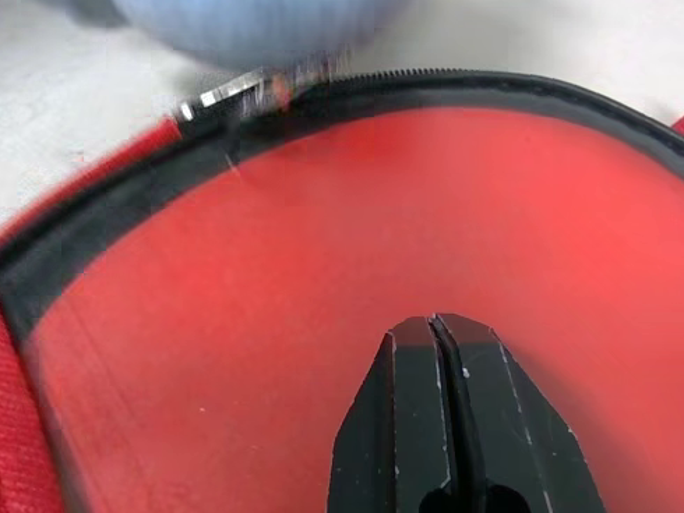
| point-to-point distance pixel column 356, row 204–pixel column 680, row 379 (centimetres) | 7.3 |
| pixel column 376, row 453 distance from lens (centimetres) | 6.5 |
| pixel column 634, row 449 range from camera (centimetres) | 9.2 |
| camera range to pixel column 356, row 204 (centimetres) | 12.3 |
